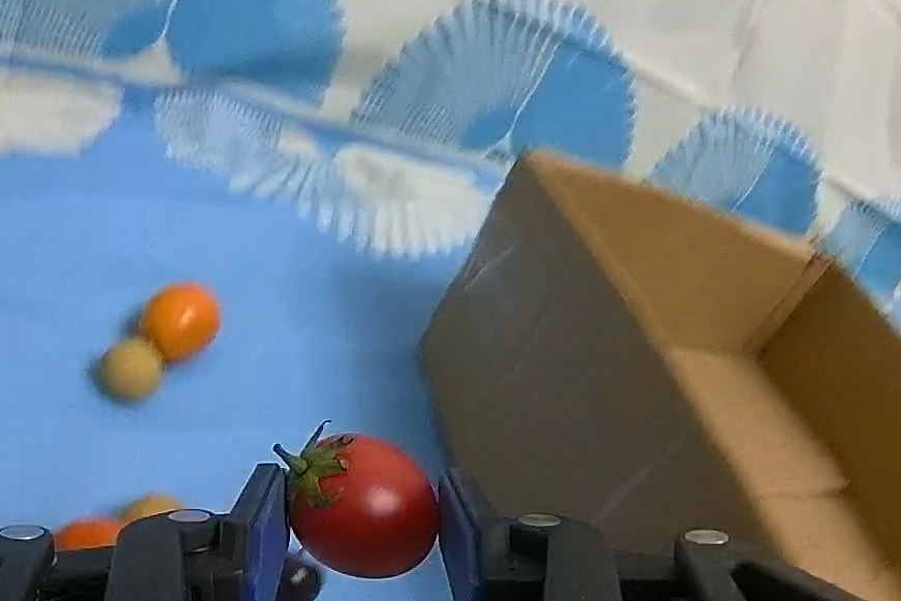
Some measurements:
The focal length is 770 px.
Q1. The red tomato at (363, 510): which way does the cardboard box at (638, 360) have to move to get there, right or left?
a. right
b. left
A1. b

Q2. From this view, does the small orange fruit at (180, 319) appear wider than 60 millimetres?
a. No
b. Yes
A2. a

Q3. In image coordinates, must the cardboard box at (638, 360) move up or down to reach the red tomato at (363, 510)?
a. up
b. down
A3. b

